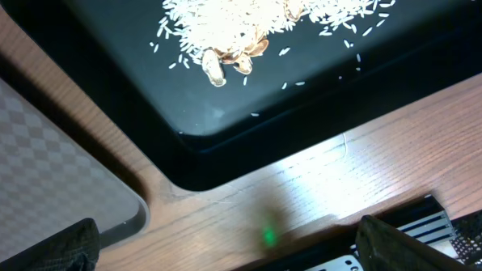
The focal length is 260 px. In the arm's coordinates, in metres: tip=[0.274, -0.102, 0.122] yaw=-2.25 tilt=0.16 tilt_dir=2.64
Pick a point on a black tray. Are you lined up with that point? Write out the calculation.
Black tray: pixel (184, 118)
Going straight down, the gripper lands at: (218, 95)
Gap right in the picture ≈ -0.028 m
Gap up in the picture ≈ -0.021 m
Picture right, in the arm's axes = (cos(yaw), sin(yaw)) = (cos(-2.25), sin(-2.25)) = (-0.628, -0.778)
Picture up, in the arm's axes = (-sin(yaw), cos(yaw)) = (0.778, -0.628)
Move = gap right × picture right + gap up × picture up = -0.028 × (-0.628, -0.778) + (-0.021) × (0.778, -0.628) = (0.001, 0.035) m
Goal = tip + move = (0.274, -0.102) + (0.001, 0.035) = (0.275, -0.067) m
Length of the move = √(0.001² + 0.035²) = 0.035 m
Lined up (within 0.02 m)? 0.035 ≥ 0.02, so no
